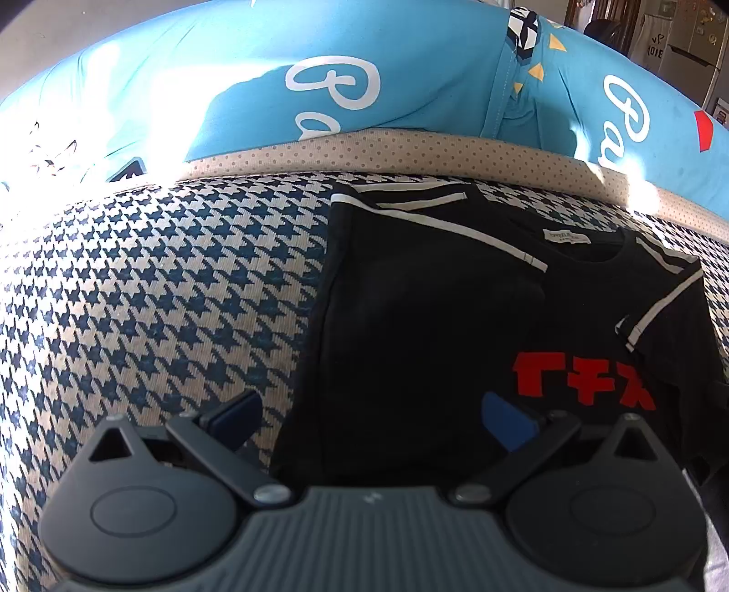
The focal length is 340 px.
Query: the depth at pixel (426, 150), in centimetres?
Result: 26.9 cm
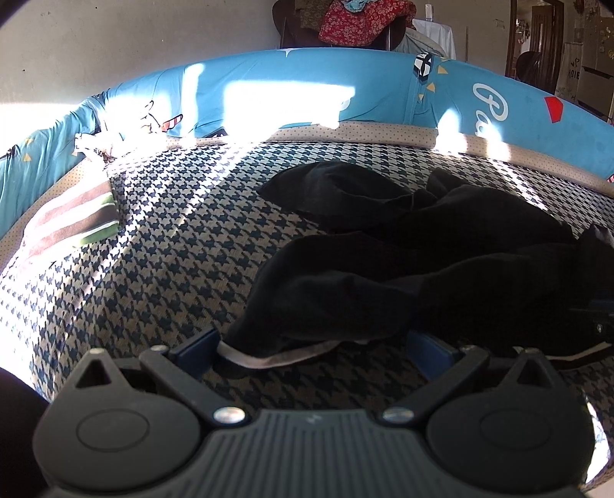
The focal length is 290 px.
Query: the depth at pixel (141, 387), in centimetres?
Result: 7.7 cm
